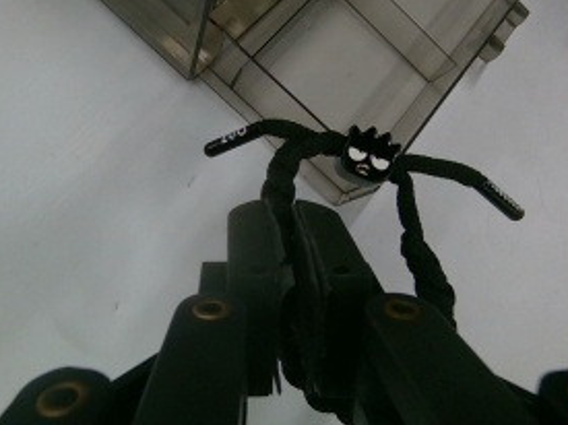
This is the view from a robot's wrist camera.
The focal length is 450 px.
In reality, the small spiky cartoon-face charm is 11 millimetres wide.
